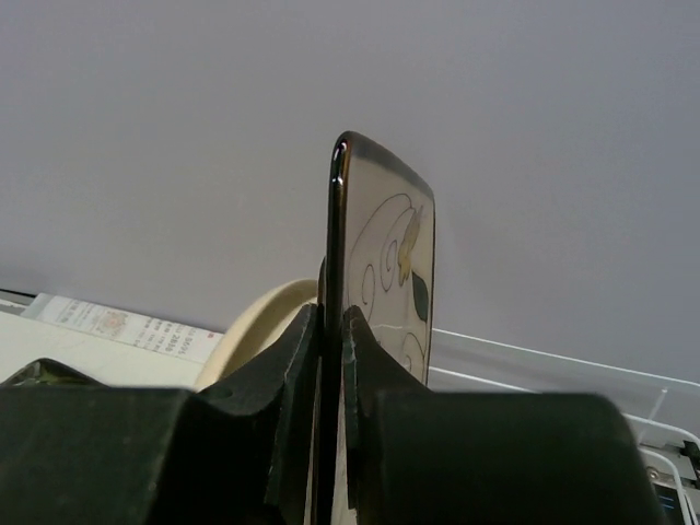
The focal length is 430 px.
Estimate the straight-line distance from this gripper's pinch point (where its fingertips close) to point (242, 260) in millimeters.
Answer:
266

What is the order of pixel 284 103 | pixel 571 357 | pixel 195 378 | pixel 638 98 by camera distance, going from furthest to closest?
pixel 195 378, pixel 571 357, pixel 284 103, pixel 638 98

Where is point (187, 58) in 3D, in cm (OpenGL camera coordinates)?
(-10.8, 14.0, -28.2)

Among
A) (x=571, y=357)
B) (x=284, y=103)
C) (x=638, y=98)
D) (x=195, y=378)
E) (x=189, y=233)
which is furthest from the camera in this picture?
(x=195, y=378)

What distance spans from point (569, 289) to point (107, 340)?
44.7 centimetres

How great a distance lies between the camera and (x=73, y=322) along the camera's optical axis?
49.0 cm

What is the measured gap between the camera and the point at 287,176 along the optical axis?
0.323 m

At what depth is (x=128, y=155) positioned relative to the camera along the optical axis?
1.150ft

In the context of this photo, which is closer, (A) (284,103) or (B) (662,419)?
(A) (284,103)

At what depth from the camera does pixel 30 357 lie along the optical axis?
435 mm

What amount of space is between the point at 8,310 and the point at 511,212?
1.833ft

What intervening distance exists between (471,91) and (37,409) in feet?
0.859

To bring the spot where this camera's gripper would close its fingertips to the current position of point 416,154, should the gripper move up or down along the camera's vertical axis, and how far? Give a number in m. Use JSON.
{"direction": "up", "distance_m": 0.092}

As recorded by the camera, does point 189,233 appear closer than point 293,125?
No

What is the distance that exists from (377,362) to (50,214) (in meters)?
0.460

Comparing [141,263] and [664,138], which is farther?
[141,263]

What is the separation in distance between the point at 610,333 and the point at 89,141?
44.8 centimetres

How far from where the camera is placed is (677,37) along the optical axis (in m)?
0.207

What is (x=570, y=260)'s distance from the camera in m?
0.301

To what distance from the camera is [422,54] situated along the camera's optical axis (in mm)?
243

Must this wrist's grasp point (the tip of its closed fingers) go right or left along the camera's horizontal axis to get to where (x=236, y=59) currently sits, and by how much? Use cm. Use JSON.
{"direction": "left", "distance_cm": 6.7}

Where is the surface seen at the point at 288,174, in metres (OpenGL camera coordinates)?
(-0.047, 0.071, -0.321)

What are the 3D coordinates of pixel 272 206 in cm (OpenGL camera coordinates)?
(-6.2, 5.1, -34.6)

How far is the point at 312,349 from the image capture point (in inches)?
4.45

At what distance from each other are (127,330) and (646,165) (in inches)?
19.75

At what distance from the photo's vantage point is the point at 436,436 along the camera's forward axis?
0.032 meters

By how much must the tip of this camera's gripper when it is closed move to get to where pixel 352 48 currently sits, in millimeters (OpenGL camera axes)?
(8, 146, -101)
